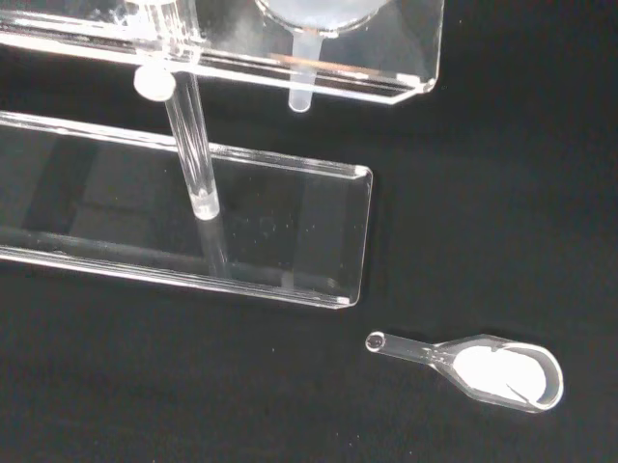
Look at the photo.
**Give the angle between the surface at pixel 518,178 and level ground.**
approximately 0°

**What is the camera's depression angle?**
approximately 64°

